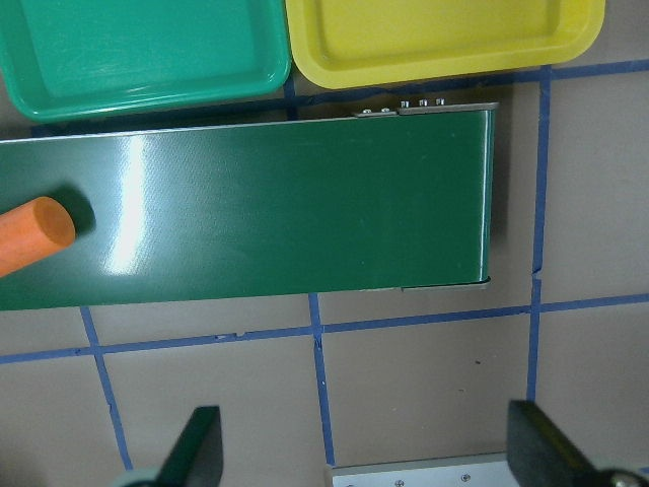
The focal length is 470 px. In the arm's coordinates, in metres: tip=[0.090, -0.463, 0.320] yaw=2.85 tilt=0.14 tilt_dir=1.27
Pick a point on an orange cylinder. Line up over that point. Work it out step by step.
Orange cylinder: pixel (37, 228)
Going straight down, the gripper lands at: (340, 236)
Gap right in the image ~ -0.244 m
Gap up in the image ~ 0.019 m
Image right, in the arm's axes = (cos(yaw), sin(yaw)) = (cos(2.85), sin(2.85)) = (-0.958, 0.287)
Image up, in the arm's axes = (-sin(yaw), cos(yaw)) = (-0.287, -0.958)
Move = gap right * image right + gap up * image up = -0.244 * (-0.958, 0.287) + 0.019 * (-0.287, -0.958) = (0.228, -0.088) m
Target = tip + move = (0.090, -0.463) + (0.228, -0.088) = (0.318, -0.551) m
Length of the move = sqrt(0.228**2 + (-0.088)**2) = 0.244 m
Lined up before the move (within 0.02 m)? 0.244 >= 0.02, so no
